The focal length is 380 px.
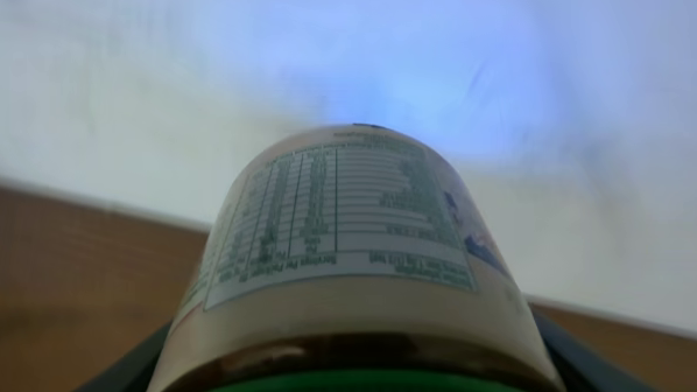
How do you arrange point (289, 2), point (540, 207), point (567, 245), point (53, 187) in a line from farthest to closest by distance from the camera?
1. point (53, 187)
2. point (567, 245)
3. point (540, 207)
4. point (289, 2)

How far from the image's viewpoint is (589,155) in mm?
178

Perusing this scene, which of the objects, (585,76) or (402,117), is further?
(402,117)

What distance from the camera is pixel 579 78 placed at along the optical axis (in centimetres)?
15.0

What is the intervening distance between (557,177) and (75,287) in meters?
0.29

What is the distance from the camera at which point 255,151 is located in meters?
0.21

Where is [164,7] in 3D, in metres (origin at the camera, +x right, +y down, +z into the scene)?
(-0.076, -0.078, 0.153)

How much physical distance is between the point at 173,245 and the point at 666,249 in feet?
1.04

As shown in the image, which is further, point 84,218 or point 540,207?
point 84,218

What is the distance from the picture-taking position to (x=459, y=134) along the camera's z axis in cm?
18.0

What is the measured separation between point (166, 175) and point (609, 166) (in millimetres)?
246

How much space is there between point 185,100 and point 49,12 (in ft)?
0.21

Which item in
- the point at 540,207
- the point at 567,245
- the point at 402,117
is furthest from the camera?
the point at 567,245

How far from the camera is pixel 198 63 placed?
171mm

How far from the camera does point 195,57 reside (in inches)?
6.65

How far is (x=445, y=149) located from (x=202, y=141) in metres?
0.13

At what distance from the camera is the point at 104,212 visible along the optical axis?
0.27m

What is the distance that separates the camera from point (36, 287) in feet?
0.77

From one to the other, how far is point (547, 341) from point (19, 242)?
0.32 metres

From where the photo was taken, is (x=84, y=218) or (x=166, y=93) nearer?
(x=166, y=93)

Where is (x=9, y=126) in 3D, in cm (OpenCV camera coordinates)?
(-20.3, -4.2, 22.1)

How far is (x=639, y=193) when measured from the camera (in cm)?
19.2

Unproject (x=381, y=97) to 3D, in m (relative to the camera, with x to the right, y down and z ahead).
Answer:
(0.015, -0.045, 0.171)
